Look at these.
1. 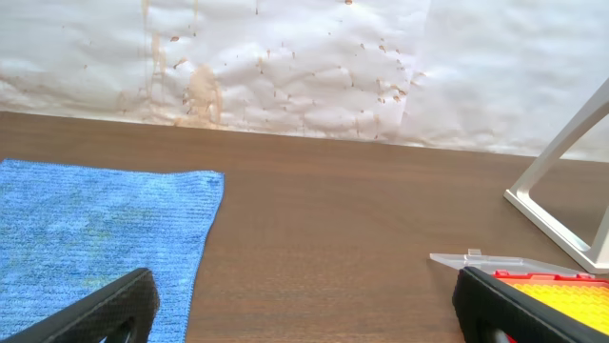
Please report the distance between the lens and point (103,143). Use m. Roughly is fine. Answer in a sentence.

The camera is 0.50 meters from point (103,143).

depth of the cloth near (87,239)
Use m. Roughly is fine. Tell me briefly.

Estimated at 0.32 meters.

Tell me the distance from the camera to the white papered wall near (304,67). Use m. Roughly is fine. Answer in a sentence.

The depth is 0.57 meters.

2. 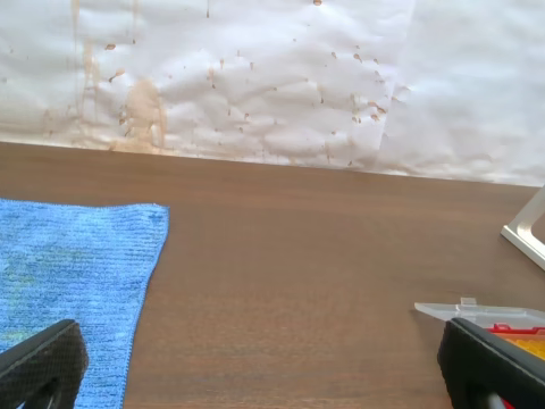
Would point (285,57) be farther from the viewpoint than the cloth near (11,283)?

yes

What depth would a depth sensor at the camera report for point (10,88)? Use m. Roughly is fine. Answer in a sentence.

It's about 0.53 meters away.

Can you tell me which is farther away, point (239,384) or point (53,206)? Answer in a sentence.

That's point (53,206).

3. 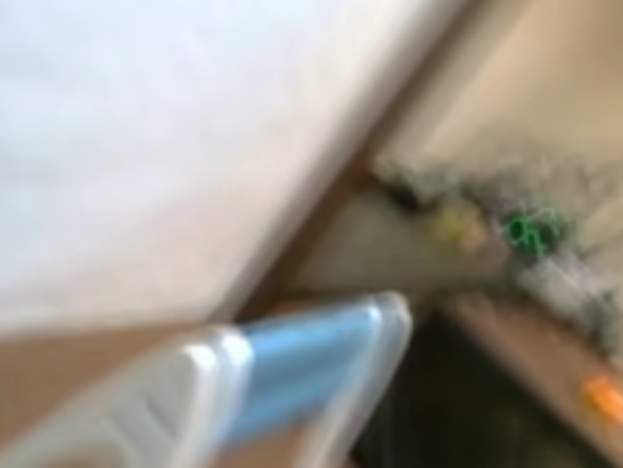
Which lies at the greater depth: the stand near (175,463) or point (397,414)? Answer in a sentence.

Point (397,414) is farther.

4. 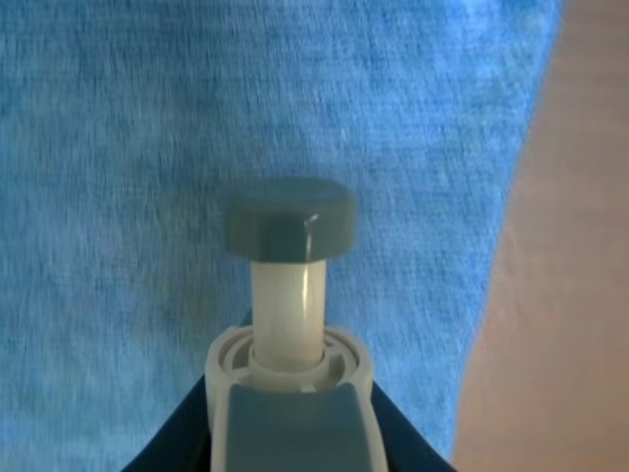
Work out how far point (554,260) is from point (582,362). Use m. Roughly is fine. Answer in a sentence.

It comes to 0.05 meters.

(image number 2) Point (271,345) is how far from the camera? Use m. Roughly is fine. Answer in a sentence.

It's roughly 0.30 meters from the lens.

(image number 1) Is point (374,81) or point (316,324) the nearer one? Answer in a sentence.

Point (316,324) is in front.

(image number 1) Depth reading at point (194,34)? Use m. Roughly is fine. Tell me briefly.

Depth: 0.53 meters.

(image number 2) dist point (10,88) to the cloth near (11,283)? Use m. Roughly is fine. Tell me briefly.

About 0.36 meters, straight-line.

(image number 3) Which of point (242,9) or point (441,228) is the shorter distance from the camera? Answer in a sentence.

Point (242,9) is the nearer one.

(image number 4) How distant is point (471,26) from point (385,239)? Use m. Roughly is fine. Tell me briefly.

Around 0.07 meters, point to point.

